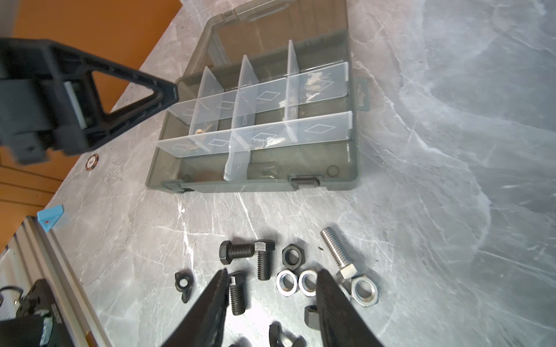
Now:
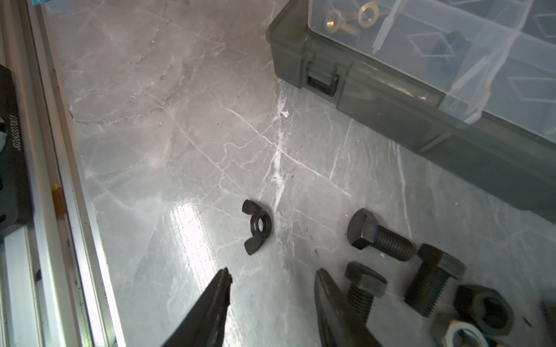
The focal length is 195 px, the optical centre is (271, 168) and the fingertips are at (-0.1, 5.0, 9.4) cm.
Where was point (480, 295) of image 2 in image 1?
[284, 251]
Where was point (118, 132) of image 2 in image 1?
[107, 277]
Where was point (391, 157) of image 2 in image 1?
[237, 200]
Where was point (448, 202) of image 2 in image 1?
[269, 207]
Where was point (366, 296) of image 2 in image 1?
[239, 287]
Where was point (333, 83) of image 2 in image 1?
[190, 187]
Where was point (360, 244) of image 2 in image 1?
[225, 262]
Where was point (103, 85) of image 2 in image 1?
[93, 254]
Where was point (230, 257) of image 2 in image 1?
[178, 311]
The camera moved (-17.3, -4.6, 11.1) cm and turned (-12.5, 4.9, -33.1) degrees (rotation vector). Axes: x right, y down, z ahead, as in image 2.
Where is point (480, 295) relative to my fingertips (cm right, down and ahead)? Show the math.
Same point in image 1: (284, 251)
Lens distortion: small
With the camera's turn undone = (284, 251) rotated by (12.5, -4.9, 33.1) degrees = (235, 196)
Parallax in x = 235 − 480 = -245 px
Pixels from centre = 235 − 271 = -36 px
Depth = (focal length × move right − pixels from centre × move ahead) ÷ parallax = (195 × (-17.3) − (-36) × 11.1) ÷ (-245) = (-3373.5 − (-399.6)) ÷ (-245) = -2973.9 ÷ (-245) = 12.1 cm
Right of the camera ≈ 13.0 cm
Down from the camera ≈ 7.4 cm
Offset = (right, down, depth) − fingertips = (13.0, 7.4, 12.1) − (-0.1, 5.0, 9.4) = (13.1, 2.4, 2.7) cm
Between the fingers? no
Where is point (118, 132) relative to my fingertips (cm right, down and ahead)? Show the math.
Same point in image 1: (107, 277)
Lens distortion: small, but non-square pixels can throw off triangulation
Depth ≈ 20.0 cm
Right of the camera ≈ -15.7 cm
Down from the camera ≈ -3.4 cm
Offset = (right, down, depth) − fingertips = (-15.7, -3.4, 20.0) − (-0.1, 5.0, 9.4) = (-15.6, -8.4, 10.6) cm
Between the fingers? no
